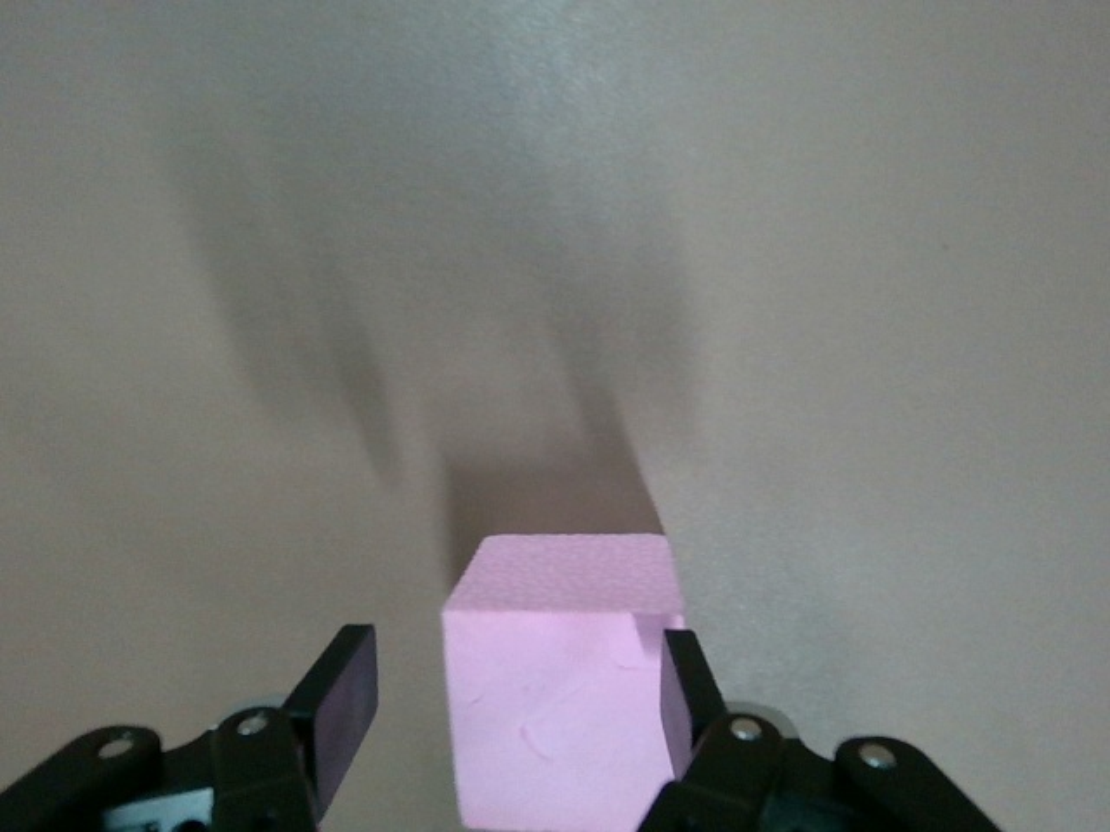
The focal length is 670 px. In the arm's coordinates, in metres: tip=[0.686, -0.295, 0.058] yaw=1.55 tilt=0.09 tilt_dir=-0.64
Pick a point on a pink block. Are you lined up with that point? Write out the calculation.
Pink block: at (561, 675)
Spot straight below the gripper: (522, 657)
Offset right in the image ≈ 0.010 m
Offset up in the image ≈ -0.005 m
Image right, in the arm's axes = (cos(yaw), sin(yaw)) = (cos(1.55), sin(1.55)) = (0.021, 1.000)
Image up, in the arm's axes = (-sin(yaw), cos(yaw)) = (-1.000, 0.021)
Move = offset right * image right + offset up * image up = 0.010 * (0.021, 1.000) + (-0.005) * (-1.000, 0.021) = (0.005, 0.010) m
Goal = tip + move = (0.686, -0.295) + (0.005, 0.010) = (0.691, -0.285) m
Distance to move = sqrt(0.005^2 + 0.010^2) = 0.011 m
Lined up (within 0.02 m)? 0.011 < 0.02, so yes
